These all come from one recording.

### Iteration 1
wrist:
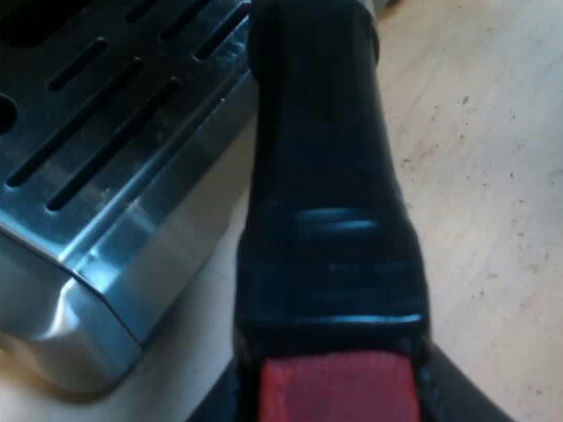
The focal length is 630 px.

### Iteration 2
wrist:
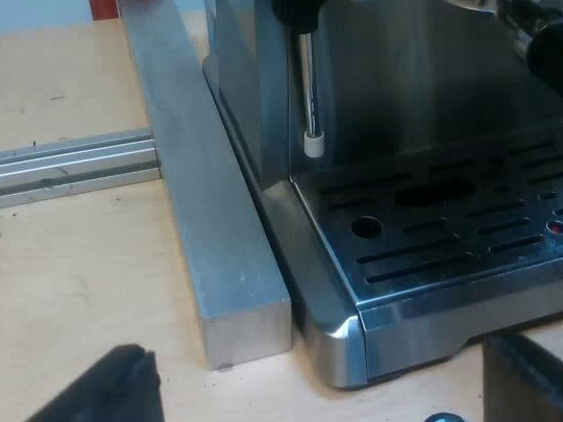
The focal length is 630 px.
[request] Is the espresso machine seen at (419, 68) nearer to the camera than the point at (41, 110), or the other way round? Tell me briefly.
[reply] The espresso machine seen at (419, 68) is nearer the lens.
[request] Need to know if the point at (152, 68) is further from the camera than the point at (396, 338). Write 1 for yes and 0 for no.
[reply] 1
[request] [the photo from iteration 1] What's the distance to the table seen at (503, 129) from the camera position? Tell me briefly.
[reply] That's 311 mm.
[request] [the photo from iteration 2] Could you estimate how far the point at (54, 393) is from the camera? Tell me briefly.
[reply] It's roughly 366 mm from the lens.
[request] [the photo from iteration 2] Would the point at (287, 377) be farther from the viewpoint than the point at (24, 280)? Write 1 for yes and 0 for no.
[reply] 0
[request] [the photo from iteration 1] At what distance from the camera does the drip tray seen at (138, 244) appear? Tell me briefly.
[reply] That's 203 mm.
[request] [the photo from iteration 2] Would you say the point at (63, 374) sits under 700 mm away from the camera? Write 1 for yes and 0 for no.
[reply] 1
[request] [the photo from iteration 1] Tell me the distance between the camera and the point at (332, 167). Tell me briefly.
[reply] Approximately 97 mm.
